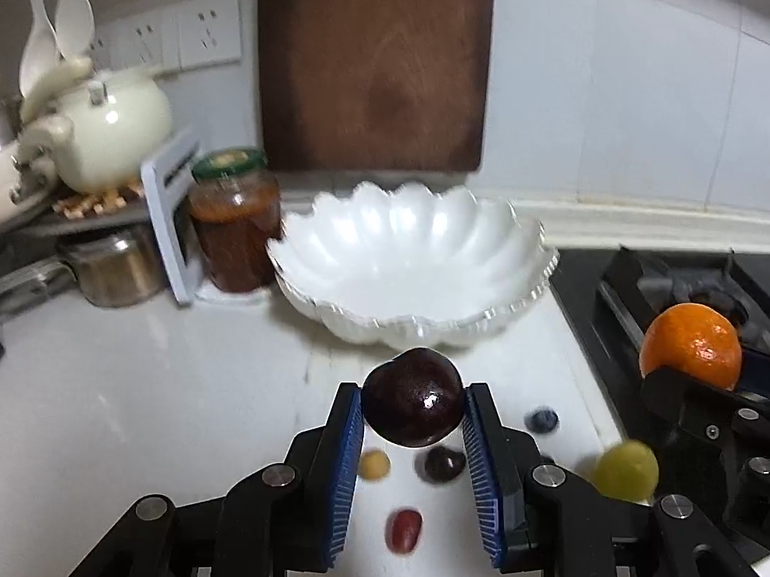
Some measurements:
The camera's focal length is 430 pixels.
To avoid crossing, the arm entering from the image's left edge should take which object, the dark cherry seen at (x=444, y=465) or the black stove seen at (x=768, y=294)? The dark cherry
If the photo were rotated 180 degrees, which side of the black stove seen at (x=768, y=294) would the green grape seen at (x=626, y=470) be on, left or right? Right
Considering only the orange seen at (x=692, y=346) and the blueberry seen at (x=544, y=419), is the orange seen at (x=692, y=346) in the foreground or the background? The foreground
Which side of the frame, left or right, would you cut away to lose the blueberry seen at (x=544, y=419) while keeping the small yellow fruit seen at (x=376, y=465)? Right
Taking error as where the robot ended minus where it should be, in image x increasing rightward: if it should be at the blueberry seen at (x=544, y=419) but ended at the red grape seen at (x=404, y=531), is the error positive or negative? Negative
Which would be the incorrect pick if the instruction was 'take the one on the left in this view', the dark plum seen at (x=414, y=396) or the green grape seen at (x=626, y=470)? The green grape
